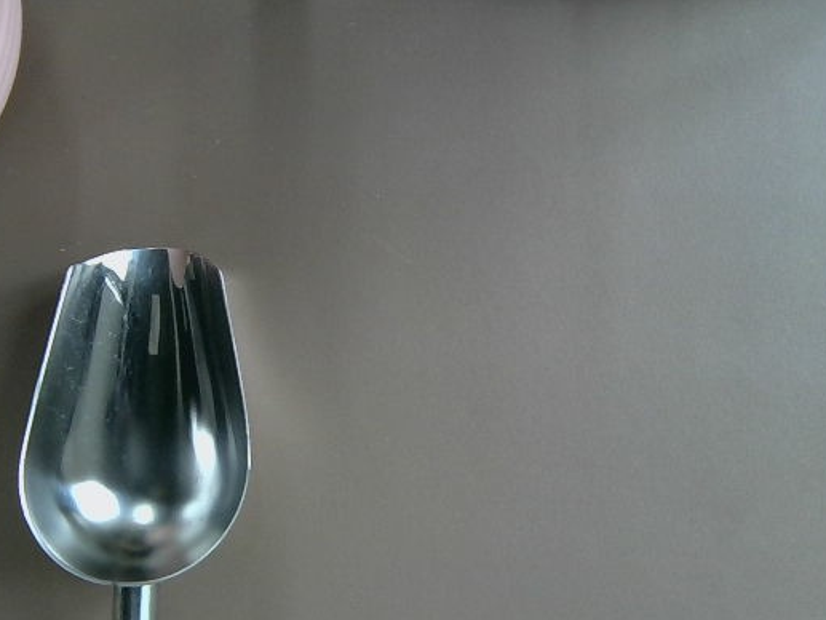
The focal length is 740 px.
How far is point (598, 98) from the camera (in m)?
0.343
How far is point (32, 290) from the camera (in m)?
0.351
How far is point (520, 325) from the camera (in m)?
0.345
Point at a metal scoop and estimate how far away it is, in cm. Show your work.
Position in the image: (133, 478)
Edges: (21, 459), (238, 507)
Apparent size = sqrt((238 - 21)**2 + (507 - 459)**2) = 222 px
True size ~ 9.4 cm
Depth = focal length * true size / apparent size = 740 * 9.4 / 222 = 31.3 cm
